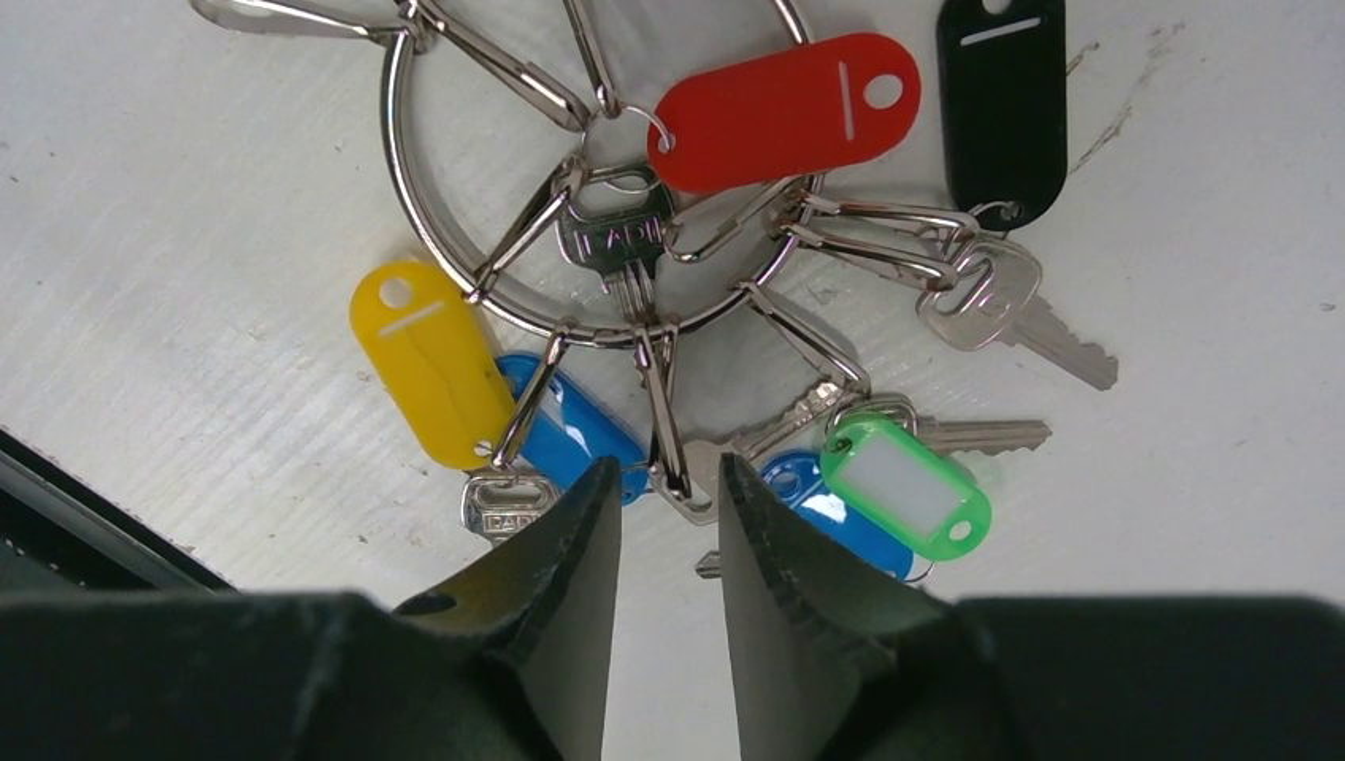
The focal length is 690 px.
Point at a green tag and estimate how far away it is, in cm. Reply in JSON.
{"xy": [912, 492], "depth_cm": 16.7}
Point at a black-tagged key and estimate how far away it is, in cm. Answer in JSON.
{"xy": [1001, 48], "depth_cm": 12.3}
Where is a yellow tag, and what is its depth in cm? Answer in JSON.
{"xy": [413, 321], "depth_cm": 14.0}
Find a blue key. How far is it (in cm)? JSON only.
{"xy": [576, 435], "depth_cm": 16.0}
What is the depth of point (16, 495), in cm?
17.9
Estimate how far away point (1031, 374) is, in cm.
15.7
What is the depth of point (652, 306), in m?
0.148
